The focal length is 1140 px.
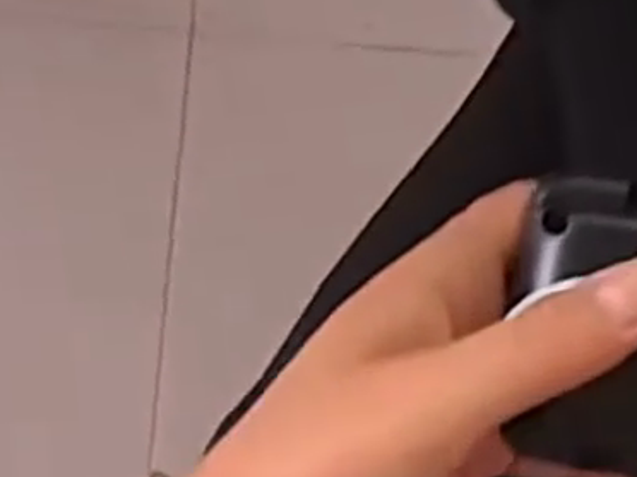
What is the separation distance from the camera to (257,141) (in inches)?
39.43

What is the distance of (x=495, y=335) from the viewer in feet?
0.810

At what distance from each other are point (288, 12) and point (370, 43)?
0.246 feet

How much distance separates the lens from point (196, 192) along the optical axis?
101.1 centimetres

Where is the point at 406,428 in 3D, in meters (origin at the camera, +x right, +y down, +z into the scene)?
(0.019, 0.041, 0.245)

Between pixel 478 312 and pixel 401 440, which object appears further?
pixel 478 312

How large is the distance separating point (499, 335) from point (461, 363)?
0.033 feet

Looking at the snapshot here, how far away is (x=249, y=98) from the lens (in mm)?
985

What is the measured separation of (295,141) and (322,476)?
30.07 inches

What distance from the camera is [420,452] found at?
0.812 ft

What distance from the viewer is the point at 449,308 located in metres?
0.271

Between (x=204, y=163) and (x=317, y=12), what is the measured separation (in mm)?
163

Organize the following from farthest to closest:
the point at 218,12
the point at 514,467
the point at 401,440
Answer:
the point at 218,12 > the point at 514,467 > the point at 401,440

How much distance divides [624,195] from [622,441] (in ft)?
0.191

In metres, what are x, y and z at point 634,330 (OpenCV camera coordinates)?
(0.069, 0.020, 0.246)

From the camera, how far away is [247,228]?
1019 mm

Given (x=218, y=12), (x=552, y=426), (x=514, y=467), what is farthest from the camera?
(x=218, y=12)

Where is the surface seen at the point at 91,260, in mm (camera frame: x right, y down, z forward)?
(-229, 23, 1166)

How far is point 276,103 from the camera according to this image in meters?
0.984

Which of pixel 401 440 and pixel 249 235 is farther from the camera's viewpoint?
pixel 249 235

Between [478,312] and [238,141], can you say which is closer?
[478,312]

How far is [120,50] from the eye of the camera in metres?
1.142

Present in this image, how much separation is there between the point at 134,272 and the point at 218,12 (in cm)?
33.0
